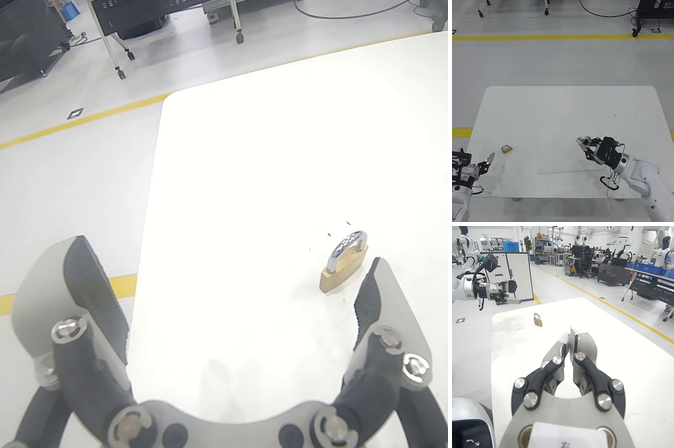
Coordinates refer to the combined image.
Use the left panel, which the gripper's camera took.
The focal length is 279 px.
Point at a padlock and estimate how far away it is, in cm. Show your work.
Position in the image: (345, 264)
Edges: (322, 291), (366, 232)
Apparent size = √((366 − 322)² + (291 − 232)²) = 74 px
Actual size ≈ 5.9 cm
Depth = focal length × actual size ÷ apparent size = 279 × 5.9 ÷ 74 = 22.2 cm
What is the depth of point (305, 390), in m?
0.207
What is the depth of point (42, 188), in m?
1.660
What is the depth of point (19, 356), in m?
1.068
